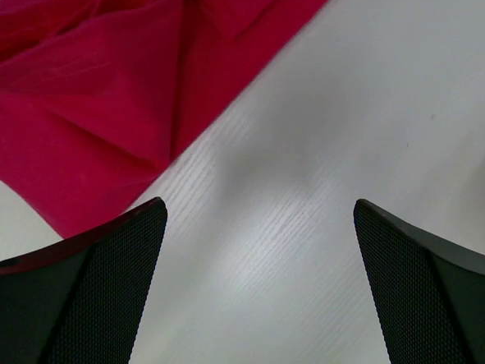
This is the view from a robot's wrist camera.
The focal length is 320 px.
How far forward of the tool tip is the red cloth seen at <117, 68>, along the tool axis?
7.0 centimeters

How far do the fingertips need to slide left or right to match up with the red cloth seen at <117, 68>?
left by 7.7 centimeters

